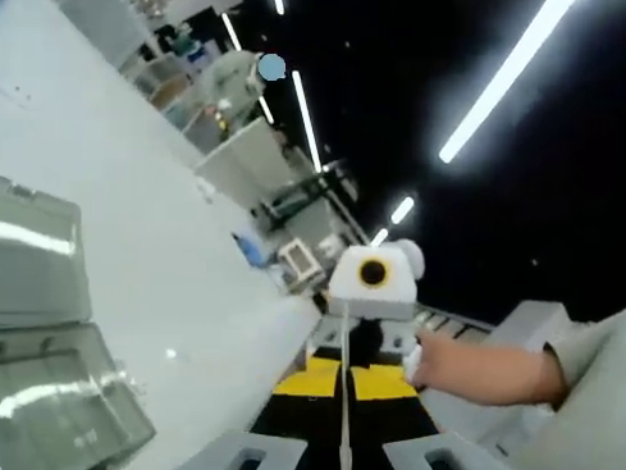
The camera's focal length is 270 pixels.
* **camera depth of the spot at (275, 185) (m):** 1.8
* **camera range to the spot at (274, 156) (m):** 1.4
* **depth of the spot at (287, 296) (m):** 1.2
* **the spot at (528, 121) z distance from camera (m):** 1.6
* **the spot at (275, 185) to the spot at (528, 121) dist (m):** 2.2
